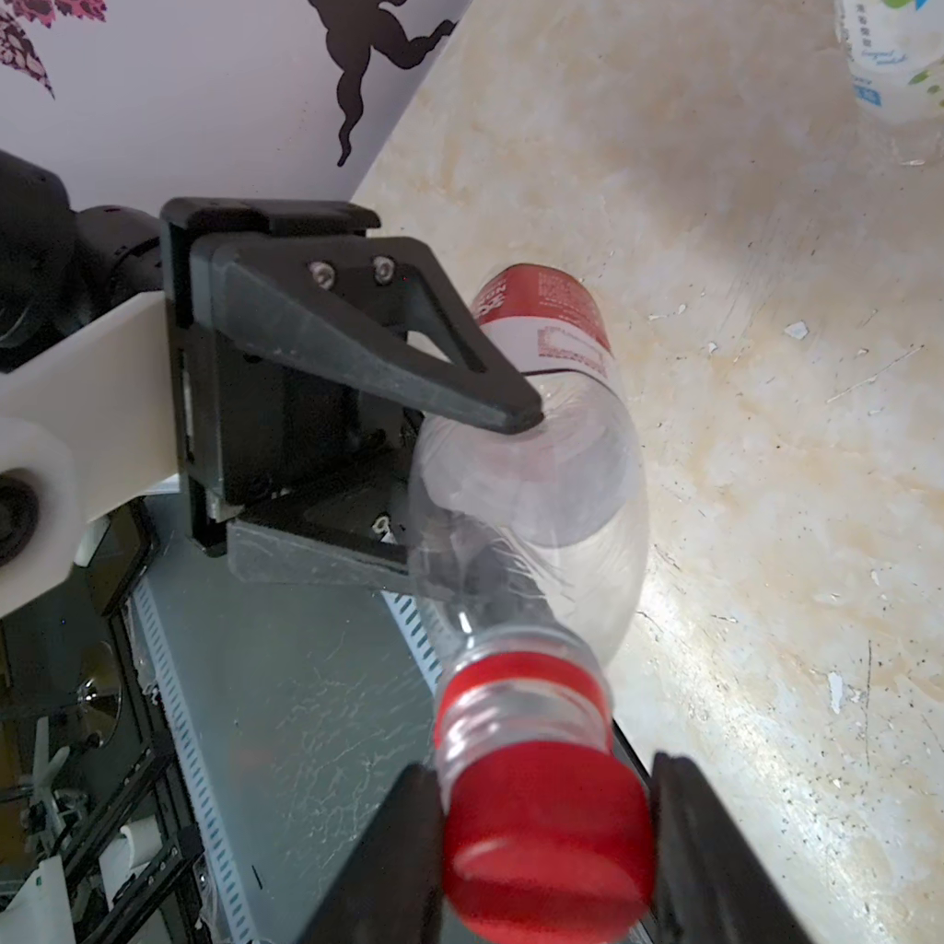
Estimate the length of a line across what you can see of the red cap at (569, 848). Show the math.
True span ≈ 2.7 cm
Opposite edges: (444, 848), (653, 848)
Span in the image = 653 - 444 = 209 px
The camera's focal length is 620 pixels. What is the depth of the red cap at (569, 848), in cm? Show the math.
Depth = focal length * true span / span in the image = 620 * 2.7 / 209 = 8.0 cm
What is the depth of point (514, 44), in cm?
55.0
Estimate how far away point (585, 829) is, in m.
0.080
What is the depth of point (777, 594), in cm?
38.4
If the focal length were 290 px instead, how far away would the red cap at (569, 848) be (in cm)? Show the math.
Depth = focal length * true span / span in the image = 290 * 2.7 / 209 = 3.7 cm
